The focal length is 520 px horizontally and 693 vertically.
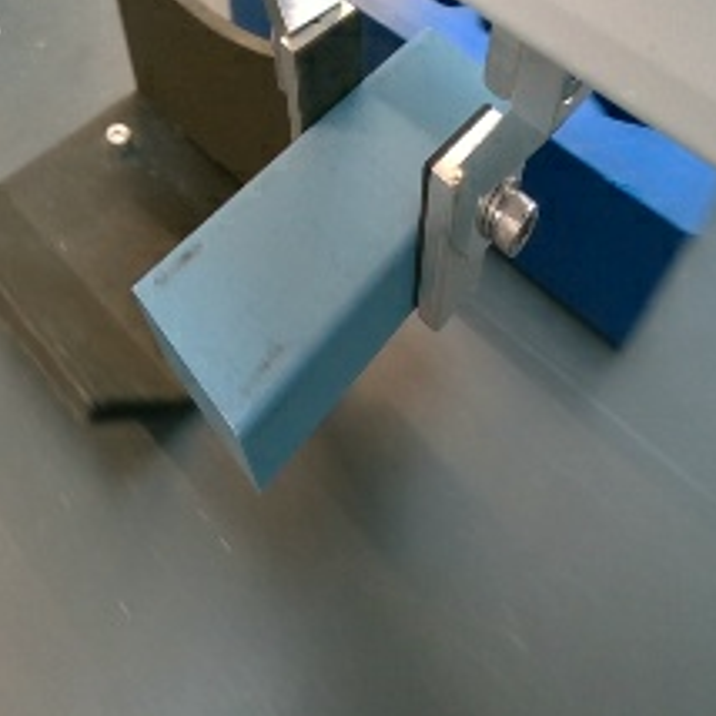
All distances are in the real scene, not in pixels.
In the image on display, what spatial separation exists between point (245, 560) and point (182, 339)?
2.72 inches

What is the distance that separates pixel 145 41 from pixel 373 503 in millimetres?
175

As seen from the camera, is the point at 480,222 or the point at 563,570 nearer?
the point at 480,222

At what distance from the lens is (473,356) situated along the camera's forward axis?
0.660 ft

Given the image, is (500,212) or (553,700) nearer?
(500,212)

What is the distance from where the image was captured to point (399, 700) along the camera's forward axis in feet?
0.487

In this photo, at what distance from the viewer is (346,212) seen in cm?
12.7

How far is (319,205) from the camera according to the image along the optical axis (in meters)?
0.128

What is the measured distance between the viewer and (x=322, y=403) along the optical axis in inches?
4.99

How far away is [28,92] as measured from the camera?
0.252 meters

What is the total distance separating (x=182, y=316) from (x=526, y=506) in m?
0.121

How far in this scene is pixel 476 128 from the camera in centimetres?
11.4

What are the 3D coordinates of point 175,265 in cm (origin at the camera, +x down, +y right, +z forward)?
(-1.6, -4.3, 12.3)

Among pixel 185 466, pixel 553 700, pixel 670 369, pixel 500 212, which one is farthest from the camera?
pixel 670 369

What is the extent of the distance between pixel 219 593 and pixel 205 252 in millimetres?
79

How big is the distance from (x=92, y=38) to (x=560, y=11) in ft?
0.931

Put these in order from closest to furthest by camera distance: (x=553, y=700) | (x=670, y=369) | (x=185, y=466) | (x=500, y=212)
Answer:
(x=500, y=212) < (x=553, y=700) < (x=185, y=466) < (x=670, y=369)

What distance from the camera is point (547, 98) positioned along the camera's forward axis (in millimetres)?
101

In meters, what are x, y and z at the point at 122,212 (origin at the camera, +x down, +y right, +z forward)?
(-0.045, -0.097, 0.211)

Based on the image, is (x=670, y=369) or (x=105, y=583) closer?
(x=105, y=583)

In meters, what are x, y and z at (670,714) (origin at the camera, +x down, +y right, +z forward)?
(0.077, 0.090, 0.152)

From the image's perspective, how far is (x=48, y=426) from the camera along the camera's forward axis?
17.7 cm

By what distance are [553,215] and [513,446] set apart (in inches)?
2.69
